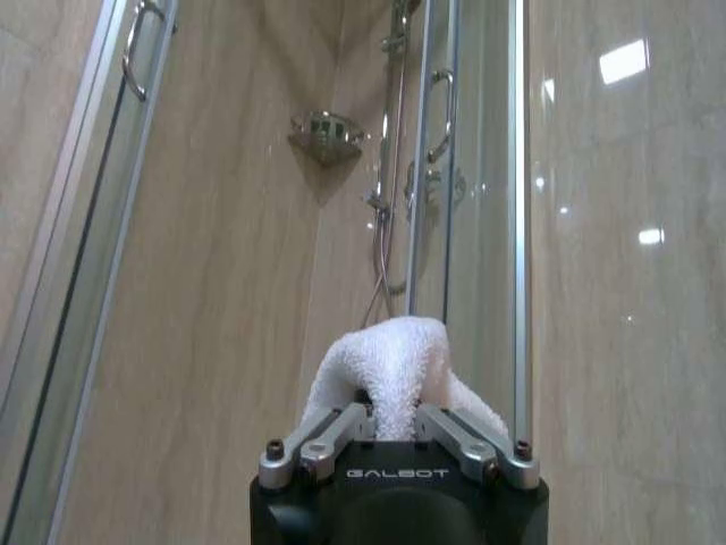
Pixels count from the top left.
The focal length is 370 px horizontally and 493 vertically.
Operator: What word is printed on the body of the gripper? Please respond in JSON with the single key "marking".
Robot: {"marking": "GALBOT"}
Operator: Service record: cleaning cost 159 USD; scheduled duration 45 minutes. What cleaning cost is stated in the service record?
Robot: The stated cleaning cost is 159 USD.
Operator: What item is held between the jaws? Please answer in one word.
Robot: Towel
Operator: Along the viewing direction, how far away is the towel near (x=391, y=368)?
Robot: 18.7 centimetres.
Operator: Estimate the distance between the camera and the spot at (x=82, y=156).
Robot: 93.9 centimetres.
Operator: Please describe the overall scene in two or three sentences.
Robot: The photo looks upward into a shower enclosure with glossy beige walls and metal-framed glass doors. A corner shelf and a shower rail with a hose are mounted on the walls. In the foreground, a black and silver gripper holds a piece of white fabric.
